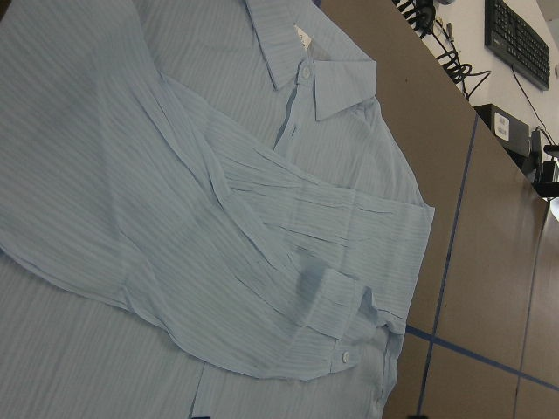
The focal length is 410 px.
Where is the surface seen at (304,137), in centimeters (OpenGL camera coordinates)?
(2.6, 8.0, -43.8)

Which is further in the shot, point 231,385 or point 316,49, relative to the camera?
point 316,49

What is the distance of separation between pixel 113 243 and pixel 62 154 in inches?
2.84

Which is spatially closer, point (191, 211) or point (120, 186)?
point (120, 186)

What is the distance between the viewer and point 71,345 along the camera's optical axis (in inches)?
11.17

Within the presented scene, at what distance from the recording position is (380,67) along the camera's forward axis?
0.53 m

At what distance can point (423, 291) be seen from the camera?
60.1 centimetres

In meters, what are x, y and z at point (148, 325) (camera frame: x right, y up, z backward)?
(-0.104, -0.090, -0.322)

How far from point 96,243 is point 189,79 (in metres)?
0.15

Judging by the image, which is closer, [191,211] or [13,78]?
[13,78]

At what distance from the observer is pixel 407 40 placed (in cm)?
57.1

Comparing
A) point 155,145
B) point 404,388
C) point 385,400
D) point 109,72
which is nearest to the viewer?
point 109,72

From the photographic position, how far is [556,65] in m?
1.38

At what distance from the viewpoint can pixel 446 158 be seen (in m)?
0.65

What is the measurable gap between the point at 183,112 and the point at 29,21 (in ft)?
0.40

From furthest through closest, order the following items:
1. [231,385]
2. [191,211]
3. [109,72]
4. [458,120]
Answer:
[458,120]
[231,385]
[191,211]
[109,72]

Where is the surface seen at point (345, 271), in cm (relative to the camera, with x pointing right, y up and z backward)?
(7.8, -7.0, -48.3)

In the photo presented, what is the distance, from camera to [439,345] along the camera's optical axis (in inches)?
24.99

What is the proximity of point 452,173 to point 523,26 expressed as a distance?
2.492 feet

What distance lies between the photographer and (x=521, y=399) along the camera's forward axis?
0.88m

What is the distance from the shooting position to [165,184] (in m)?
0.33

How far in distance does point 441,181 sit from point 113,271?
1.688 feet

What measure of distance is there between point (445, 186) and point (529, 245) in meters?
0.41
